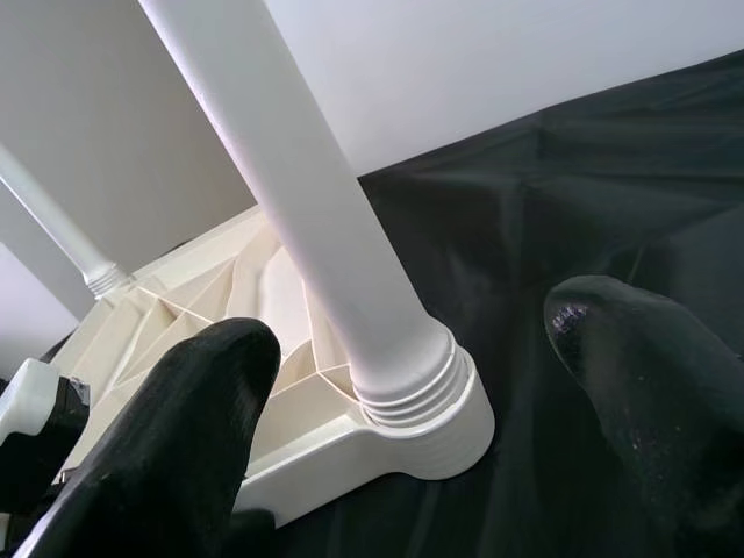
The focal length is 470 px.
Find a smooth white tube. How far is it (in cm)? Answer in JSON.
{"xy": [226, 45], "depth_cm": 14.9}
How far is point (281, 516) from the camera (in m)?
0.24
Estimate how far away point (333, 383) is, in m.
0.23
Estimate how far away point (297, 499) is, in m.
0.23
